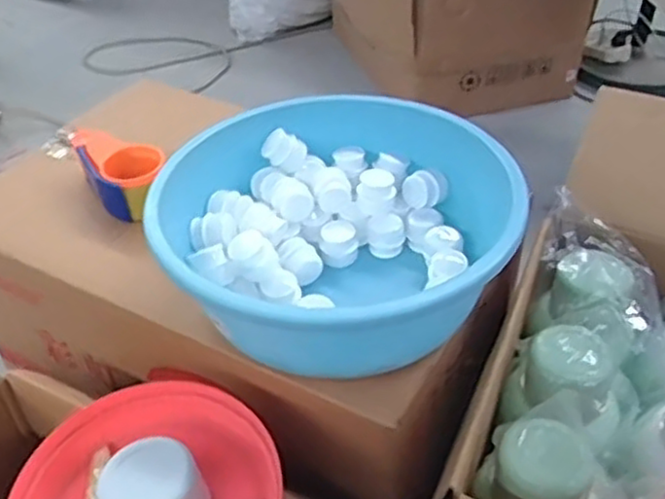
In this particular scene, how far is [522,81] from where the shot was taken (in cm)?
160.4

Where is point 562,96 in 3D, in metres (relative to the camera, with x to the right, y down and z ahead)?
(0.550, -0.366, 1.691)

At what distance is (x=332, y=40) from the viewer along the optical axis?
1.99 metres

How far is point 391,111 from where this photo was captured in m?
0.81

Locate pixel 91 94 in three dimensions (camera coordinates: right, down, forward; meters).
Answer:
(-0.637, -0.410, 1.891)

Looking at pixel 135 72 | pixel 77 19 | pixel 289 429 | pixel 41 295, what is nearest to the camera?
pixel 289 429

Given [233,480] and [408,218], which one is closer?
[233,480]

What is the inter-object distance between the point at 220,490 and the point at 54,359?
0.41m

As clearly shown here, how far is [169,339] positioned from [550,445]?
399 mm

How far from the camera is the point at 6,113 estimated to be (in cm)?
164.2

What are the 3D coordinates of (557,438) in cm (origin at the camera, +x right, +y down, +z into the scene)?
(20.0, 16.7, 63.9)

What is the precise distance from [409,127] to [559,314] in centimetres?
26.9

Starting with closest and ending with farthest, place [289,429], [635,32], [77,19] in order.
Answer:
[289,429] → [635,32] → [77,19]

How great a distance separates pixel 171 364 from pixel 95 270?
0.14 m

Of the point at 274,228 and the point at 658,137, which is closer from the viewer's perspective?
the point at 274,228

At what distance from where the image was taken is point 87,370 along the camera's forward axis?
0.92 meters

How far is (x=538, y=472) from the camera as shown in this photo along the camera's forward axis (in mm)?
619

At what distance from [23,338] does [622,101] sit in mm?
846

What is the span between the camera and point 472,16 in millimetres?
1447

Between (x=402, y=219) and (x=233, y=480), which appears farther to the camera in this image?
(x=402, y=219)

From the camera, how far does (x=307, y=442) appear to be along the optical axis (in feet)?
2.50

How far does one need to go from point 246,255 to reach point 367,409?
0.19m

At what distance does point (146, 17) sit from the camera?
2210 mm
